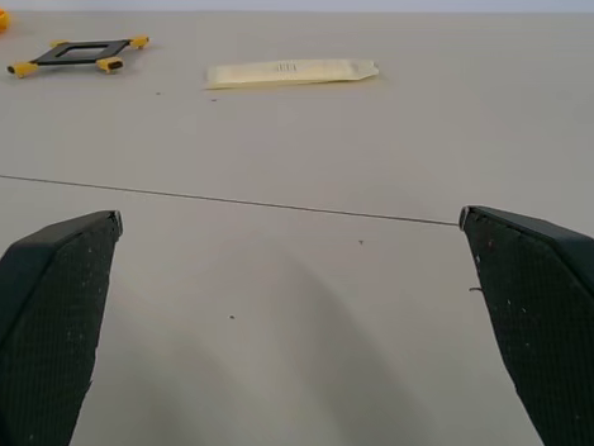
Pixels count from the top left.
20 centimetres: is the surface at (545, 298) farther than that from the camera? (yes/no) No.
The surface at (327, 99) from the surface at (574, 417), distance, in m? roughly 0.273 metres
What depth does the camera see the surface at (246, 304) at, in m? The surface at (246, 304) sits about 0.161 metres away.
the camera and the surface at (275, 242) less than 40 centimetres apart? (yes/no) Yes.
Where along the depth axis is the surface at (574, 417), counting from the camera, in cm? About 7.1 centimetres from the camera.
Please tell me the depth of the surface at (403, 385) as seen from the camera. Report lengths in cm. Looks like 13.3 centimetres.
